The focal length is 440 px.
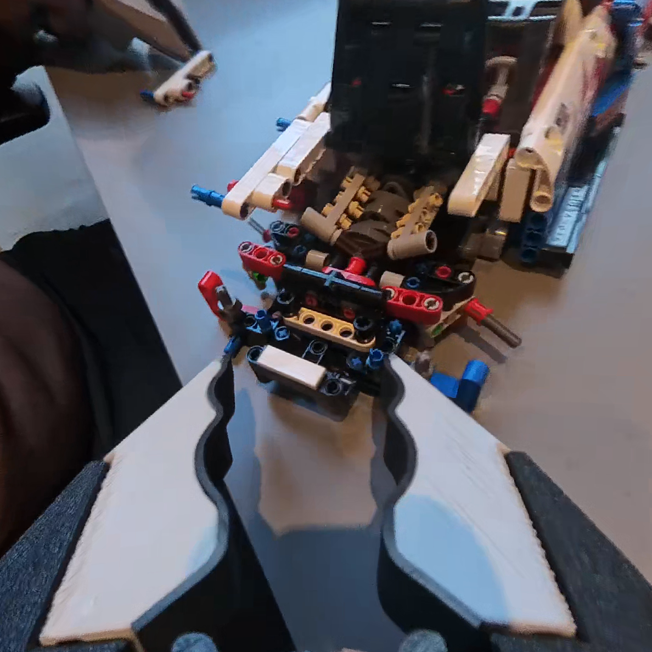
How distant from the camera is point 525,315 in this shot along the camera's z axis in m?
0.183

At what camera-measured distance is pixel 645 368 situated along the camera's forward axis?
0.162 metres

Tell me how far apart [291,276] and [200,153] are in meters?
0.153

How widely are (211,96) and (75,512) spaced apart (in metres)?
0.307

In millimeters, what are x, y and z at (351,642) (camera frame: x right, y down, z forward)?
(8, 97, 120)

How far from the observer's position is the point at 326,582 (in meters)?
0.131

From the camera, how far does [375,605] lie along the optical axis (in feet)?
0.411

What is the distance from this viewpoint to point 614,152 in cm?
23.1

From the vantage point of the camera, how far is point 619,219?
206 millimetres

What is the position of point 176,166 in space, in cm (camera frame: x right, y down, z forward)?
(-9.0, -9.0, 28.1)

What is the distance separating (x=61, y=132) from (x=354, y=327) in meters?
2.055

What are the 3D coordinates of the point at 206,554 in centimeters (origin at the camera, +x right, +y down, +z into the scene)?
(-2.0, 3.7, 6.5)

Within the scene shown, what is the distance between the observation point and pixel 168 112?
31.7cm

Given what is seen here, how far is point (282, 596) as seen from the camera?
130mm

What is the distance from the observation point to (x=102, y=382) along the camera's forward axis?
0.290 meters

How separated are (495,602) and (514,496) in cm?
2.4
